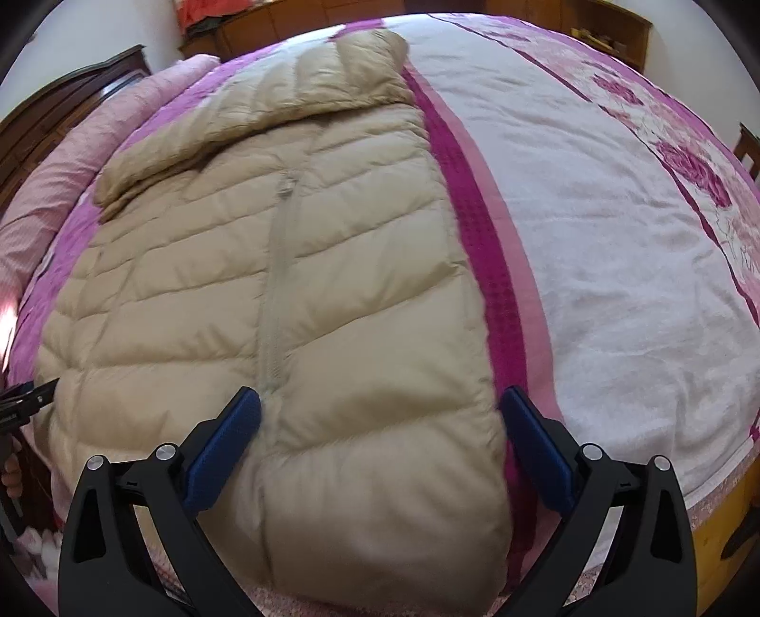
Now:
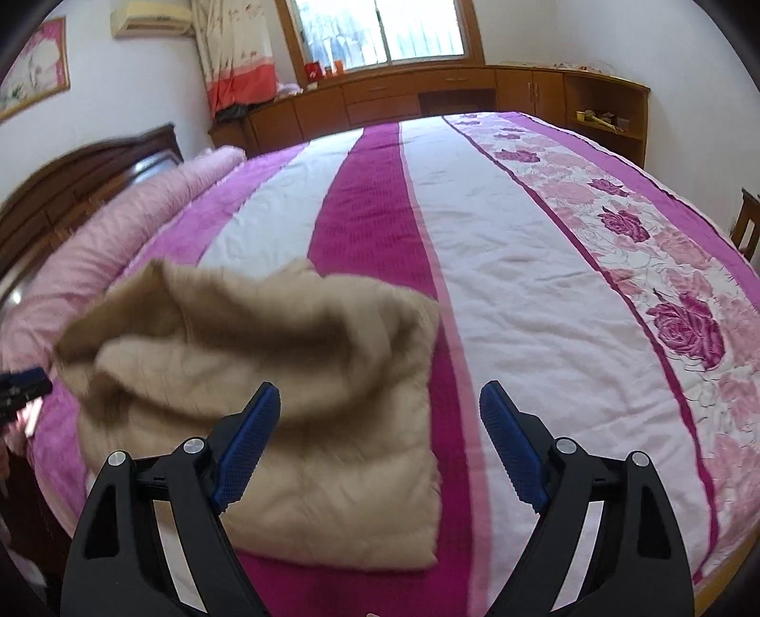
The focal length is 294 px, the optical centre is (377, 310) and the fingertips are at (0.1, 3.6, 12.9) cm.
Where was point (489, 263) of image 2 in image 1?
[482, 80]
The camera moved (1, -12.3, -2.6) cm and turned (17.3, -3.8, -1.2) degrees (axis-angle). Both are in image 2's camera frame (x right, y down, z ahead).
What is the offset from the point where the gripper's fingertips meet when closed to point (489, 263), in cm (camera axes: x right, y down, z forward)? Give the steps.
In image 1: (482, 80)
Lens distortion: too large to triangulate
Depth ~ 33.3 cm
Right of the camera ~ 13.5 cm
Down from the camera ~ -5.7 cm
Offset = (right, down, depth) - fingertips = (13.5, -5.7, 33.3) - (0.1, 3.6, 12.9) = (13.4, -9.3, 20.4) cm
Between the fingers? no
